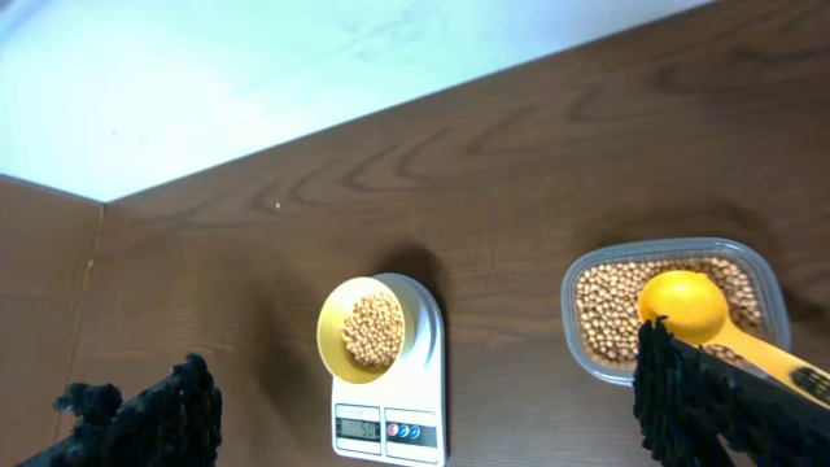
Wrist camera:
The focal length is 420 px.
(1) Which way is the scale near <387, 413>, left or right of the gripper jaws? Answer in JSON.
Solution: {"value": "left"}
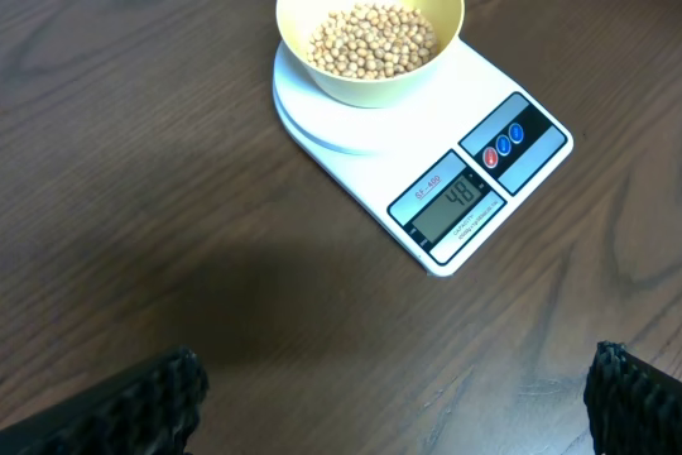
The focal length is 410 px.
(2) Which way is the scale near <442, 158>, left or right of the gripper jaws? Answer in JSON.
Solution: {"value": "right"}
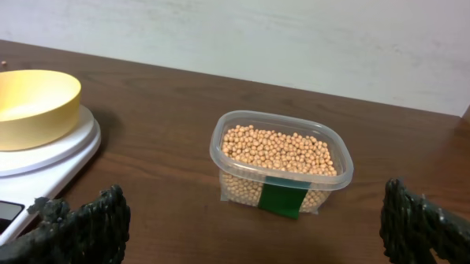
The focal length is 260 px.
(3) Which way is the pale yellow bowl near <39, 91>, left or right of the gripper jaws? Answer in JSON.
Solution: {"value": "left"}
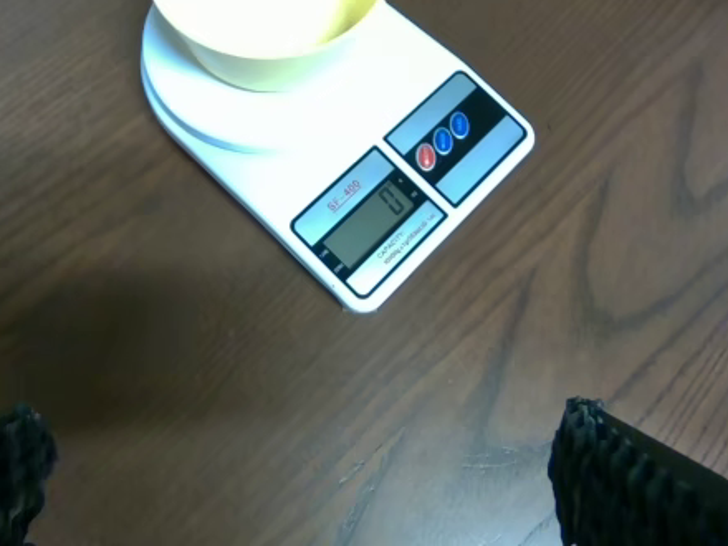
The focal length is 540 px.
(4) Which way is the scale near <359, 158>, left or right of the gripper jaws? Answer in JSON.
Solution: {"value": "right"}
